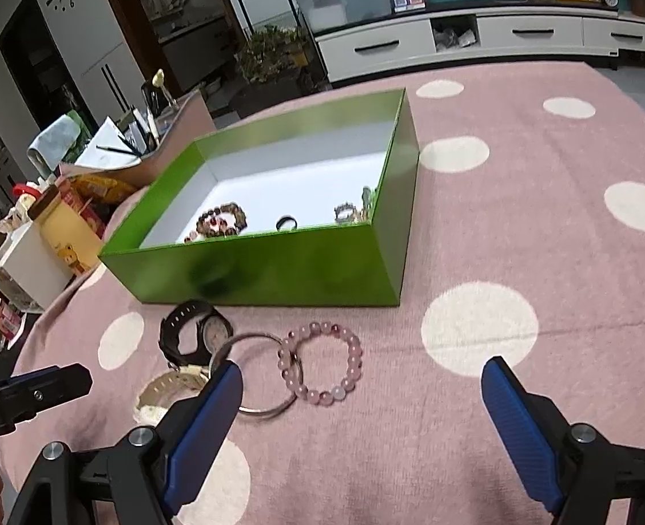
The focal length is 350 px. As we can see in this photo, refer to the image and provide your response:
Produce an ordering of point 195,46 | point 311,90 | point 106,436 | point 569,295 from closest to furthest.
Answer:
point 569,295, point 106,436, point 311,90, point 195,46

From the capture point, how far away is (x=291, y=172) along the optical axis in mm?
401

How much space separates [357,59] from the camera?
5.335ft

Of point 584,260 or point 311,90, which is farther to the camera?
point 311,90

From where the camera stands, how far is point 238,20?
70.60 inches

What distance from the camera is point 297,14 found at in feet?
5.669

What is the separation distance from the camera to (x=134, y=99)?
92.04 inches

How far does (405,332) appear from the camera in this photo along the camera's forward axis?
0.212 m

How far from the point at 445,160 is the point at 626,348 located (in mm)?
241

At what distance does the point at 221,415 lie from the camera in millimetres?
96

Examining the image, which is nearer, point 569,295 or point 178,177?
point 569,295

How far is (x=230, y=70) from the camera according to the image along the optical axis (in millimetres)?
3379

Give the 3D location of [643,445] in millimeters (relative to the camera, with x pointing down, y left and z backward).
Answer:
(94, -160, -103)

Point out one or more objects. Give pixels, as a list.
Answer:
- pink bead bracelet [321, 361]

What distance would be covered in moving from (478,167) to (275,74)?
185.5 centimetres

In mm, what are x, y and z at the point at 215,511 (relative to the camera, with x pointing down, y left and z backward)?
(148, 70, -167)

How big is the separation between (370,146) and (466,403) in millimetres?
281

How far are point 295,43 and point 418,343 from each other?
2023 millimetres
